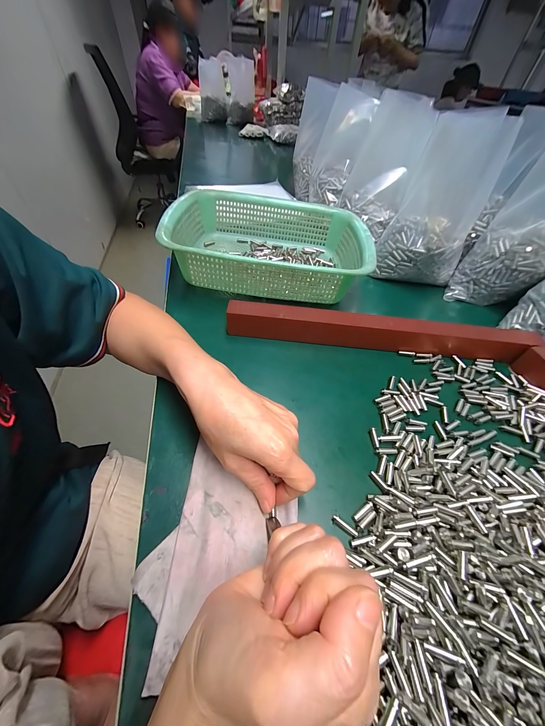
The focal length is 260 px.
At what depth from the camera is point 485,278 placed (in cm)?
40.6

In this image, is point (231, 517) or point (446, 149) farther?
point (446, 149)

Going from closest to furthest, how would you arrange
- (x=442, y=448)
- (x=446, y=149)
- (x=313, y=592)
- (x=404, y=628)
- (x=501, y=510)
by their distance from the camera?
(x=313, y=592) < (x=404, y=628) < (x=501, y=510) < (x=442, y=448) < (x=446, y=149)

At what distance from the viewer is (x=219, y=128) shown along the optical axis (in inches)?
50.83

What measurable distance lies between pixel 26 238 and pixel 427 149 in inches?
20.50

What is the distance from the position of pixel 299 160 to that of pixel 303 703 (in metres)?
0.84

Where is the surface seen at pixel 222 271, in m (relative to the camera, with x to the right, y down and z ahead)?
(-0.067, -0.123, 0.350)

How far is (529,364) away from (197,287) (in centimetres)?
45.1

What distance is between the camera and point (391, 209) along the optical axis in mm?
487

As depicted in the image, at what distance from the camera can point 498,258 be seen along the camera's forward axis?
0.39 m

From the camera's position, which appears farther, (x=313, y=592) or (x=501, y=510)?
(x=501, y=510)

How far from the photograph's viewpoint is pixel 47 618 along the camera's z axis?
0.938ft

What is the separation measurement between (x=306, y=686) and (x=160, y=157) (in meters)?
2.57

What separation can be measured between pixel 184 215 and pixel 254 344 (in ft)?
0.80

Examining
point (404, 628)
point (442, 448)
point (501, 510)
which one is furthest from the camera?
point (442, 448)

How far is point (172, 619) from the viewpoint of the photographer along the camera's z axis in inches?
6.41

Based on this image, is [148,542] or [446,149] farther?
[446,149]

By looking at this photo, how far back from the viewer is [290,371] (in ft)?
1.03

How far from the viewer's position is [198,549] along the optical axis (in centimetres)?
18.9

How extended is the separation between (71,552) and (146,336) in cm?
27.1

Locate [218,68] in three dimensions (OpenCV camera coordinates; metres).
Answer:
(-0.232, -1.265, 1.118)

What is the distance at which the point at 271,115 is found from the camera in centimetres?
119.1

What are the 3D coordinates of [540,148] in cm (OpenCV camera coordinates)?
(37.6, -30.0, 36.5)
